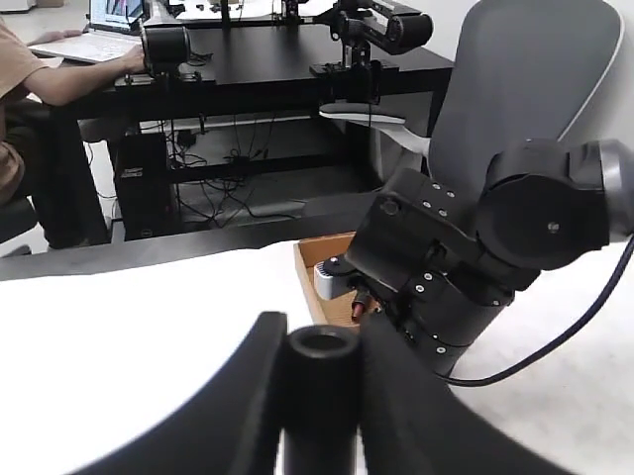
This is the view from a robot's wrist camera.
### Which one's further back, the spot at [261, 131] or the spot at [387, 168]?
the spot at [261, 131]

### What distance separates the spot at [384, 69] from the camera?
about 1.41m

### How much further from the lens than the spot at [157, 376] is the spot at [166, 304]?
about 0.09m

